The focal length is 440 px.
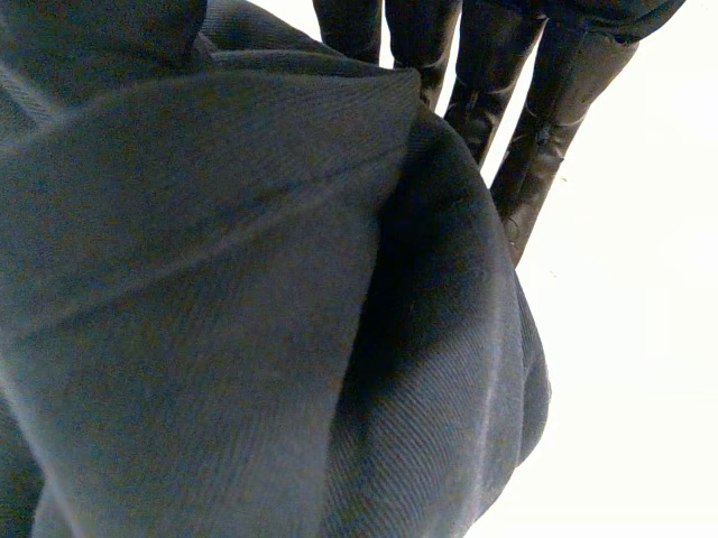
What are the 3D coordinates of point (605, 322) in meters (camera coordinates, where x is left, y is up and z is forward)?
(-0.291, -0.066, 0.511)

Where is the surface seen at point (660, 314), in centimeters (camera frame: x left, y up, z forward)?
(-33.6, -5.4, 48.2)

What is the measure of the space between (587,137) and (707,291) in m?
0.212

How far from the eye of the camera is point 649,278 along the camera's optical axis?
19.21 inches

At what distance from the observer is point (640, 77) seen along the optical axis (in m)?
0.491

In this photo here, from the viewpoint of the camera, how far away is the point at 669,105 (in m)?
0.477

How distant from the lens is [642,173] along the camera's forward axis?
0.491 metres

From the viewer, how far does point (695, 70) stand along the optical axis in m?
0.465

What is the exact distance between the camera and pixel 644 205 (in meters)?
0.490

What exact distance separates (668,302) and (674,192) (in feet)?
0.393

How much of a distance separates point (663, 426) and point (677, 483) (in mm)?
61

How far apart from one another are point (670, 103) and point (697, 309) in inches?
8.86

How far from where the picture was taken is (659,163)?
0.482 meters

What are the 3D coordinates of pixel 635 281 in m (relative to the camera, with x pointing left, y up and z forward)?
(-0.316, -0.019, 0.495)

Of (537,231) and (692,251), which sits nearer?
(692,251)

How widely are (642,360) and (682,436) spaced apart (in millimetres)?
86

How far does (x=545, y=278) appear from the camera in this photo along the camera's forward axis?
54.6cm

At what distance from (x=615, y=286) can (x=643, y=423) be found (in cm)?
15.6

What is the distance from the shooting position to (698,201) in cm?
46.4
